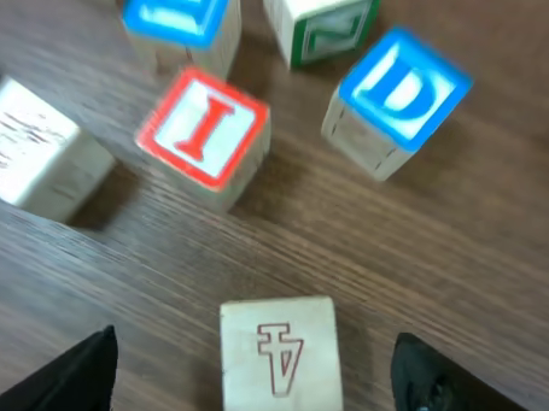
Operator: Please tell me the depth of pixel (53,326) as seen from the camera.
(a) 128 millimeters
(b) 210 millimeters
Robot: (a) 128 millimeters
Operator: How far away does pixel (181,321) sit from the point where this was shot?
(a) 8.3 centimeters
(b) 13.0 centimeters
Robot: (b) 13.0 centimeters
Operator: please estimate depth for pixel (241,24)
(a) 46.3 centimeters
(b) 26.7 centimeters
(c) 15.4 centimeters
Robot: (c) 15.4 centimeters
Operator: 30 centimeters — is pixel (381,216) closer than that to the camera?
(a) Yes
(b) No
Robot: (a) Yes
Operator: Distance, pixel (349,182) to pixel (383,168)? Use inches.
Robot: 0.6 inches
